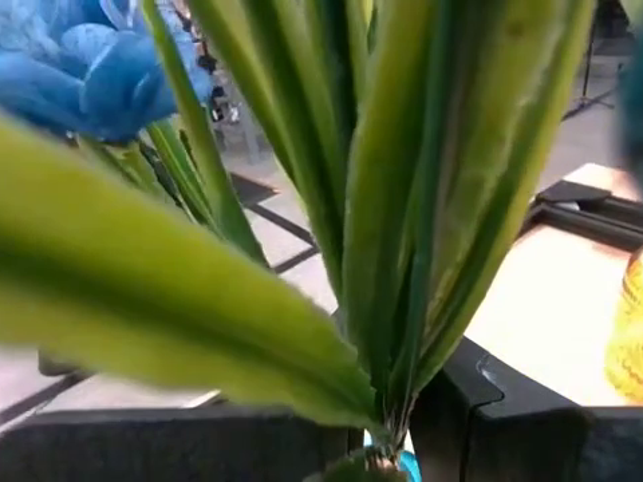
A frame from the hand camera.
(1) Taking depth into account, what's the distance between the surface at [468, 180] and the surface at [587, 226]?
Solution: A string stretched from the surface at [468, 180] to the surface at [587, 226] would measure 18.1 inches.
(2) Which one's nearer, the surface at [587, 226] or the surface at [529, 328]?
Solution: When the surface at [587, 226] and the surface at [529, 328] are compared by distance to the camera, the closer is the surface at [529, 328].
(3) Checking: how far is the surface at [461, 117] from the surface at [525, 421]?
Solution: The distance from the surface at [461, 117] to the surface at [525, 421] is 1.8 inches.
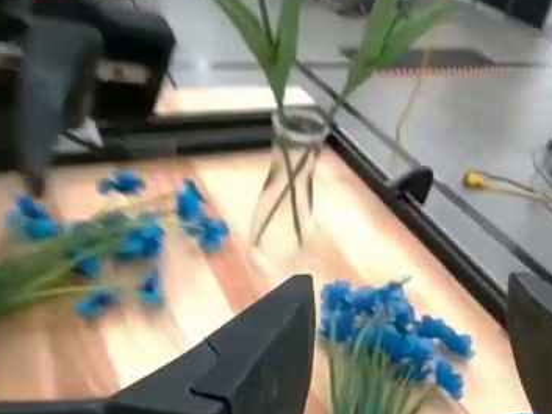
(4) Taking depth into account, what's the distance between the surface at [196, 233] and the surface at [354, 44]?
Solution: A string stretched from the surface at [196, 233] to the surface at [354, 44] would measure 154.5 inches.
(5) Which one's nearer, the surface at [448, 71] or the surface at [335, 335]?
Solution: When the surface at [448, 71] and the surface at [335, 335] are compared by distance to the camera, the closer is the surface at [335, 335].
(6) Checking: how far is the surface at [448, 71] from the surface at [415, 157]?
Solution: The distance from the surface at [448, 71] to the surface at [415, 157] is 66.9 inches.
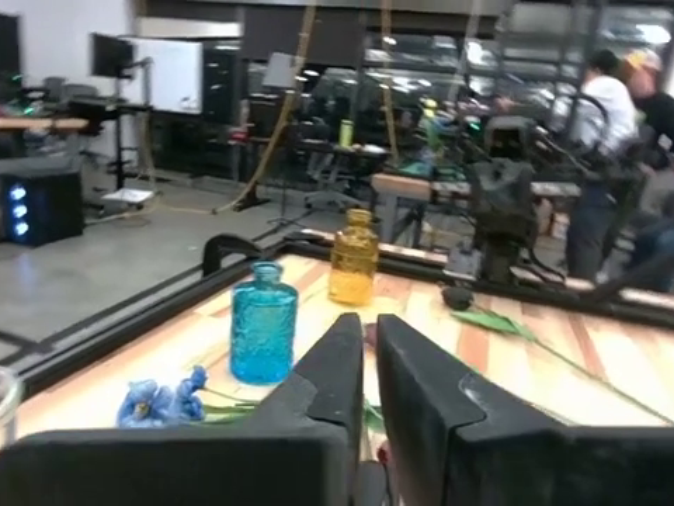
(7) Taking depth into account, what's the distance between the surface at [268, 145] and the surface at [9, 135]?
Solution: A string stretched from the surface at [268, 145] to the surface at [9, 135] would measure 86.7 inches.
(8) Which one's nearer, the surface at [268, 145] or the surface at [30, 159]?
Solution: When the surface at [268, 145] and the surface at [30, 159] are compared by distance to the camera, the closer is the surface at [30, 159].
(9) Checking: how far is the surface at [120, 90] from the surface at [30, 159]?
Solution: The distance from the surface at [120, 90] to the surface at [30, 159] is 45.2 inches.
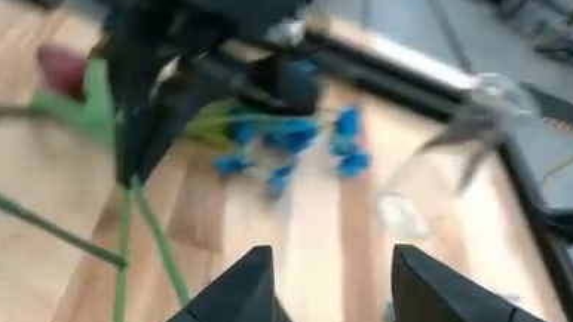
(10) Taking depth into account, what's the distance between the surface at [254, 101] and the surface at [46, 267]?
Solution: A string stretched from the surface at [254, 101] to the surface at [46, 267] would measure 6.5 inches.
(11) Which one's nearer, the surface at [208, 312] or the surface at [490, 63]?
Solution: When the surface at [208, 312] and the surface at [490, 63] are compared by distance to the camera, the closer is the surface at [208, 312].
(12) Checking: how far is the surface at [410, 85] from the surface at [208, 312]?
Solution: The distance from the surface at [410, 85] to the surface at [208, 312] is 22.7 inches.
